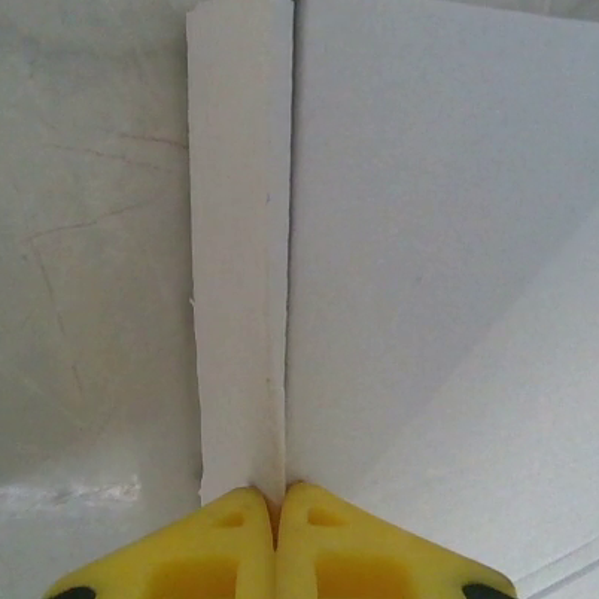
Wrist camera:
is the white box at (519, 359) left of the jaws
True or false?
false

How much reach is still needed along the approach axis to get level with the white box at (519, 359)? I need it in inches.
1.1 in

